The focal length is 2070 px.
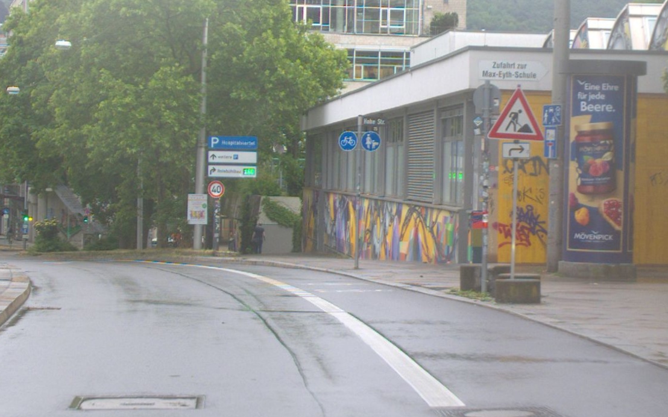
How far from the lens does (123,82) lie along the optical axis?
3123 inches

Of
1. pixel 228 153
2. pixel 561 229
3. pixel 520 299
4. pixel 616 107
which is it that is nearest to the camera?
pixel 520 299

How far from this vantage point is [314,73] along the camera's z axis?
79676mm

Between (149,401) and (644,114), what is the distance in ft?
84.2

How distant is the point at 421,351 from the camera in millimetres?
19133

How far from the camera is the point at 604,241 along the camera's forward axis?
39.2 m

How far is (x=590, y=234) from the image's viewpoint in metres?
39.4

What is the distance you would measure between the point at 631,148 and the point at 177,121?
137 feet

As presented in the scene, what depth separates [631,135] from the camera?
39024mm

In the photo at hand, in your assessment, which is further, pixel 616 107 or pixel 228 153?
pixel 228 153

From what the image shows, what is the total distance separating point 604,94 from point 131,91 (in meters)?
42.2

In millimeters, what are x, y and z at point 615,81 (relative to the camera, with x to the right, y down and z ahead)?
(5317, -2384, 38984)

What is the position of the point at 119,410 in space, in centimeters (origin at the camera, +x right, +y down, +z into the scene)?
(-149, 139, 1429)

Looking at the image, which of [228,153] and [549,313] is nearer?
[549,313]

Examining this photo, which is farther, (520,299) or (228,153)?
(228,153)

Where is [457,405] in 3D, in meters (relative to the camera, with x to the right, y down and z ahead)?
(0.85, 1.36, 14.28)

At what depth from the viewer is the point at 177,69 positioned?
7871 centimetres

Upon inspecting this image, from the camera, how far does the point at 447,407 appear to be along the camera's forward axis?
46.3 ft

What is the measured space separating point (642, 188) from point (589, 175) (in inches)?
40.2

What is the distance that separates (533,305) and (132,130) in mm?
53977

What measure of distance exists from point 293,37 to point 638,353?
202 feet

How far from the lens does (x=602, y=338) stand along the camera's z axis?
20.4 meters

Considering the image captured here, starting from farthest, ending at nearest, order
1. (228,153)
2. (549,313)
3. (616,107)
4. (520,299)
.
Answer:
1. (228,153)
2. (616,107)
3. (520,299)
4. (549,313)
